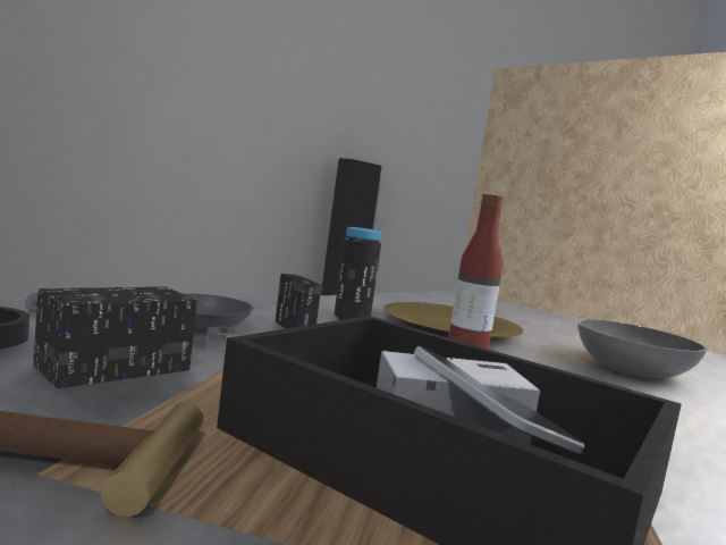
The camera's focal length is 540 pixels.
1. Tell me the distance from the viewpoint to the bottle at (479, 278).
Around 76.2 cm.
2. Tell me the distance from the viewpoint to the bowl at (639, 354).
Around 75.4 cm.
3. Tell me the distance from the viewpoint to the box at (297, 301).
Around 76.0 cm.
